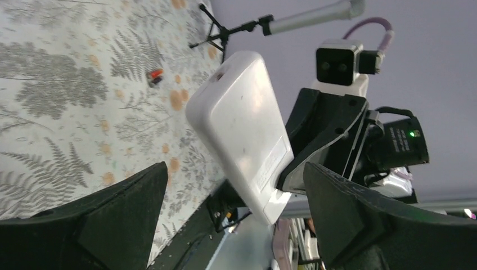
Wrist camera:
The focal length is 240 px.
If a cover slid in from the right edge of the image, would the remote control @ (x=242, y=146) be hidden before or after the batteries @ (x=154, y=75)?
before

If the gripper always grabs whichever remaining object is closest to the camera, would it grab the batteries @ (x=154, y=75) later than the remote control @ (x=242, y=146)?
yes

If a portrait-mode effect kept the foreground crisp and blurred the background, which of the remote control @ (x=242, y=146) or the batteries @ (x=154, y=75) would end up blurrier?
the batteries

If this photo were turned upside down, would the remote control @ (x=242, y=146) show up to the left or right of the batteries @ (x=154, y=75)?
left

